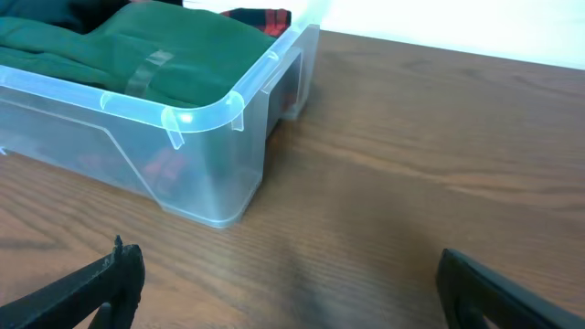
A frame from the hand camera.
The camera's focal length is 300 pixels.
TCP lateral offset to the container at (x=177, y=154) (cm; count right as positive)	-7.3
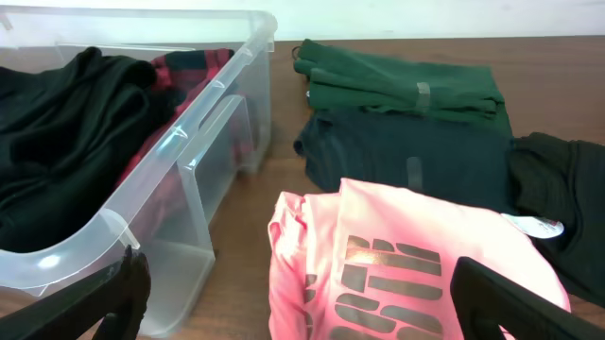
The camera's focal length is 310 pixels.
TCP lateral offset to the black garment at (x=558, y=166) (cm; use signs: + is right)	21.6
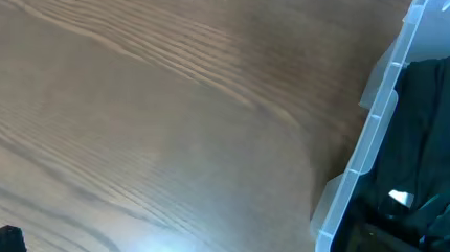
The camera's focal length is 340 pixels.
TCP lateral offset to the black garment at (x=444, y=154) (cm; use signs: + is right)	23.6
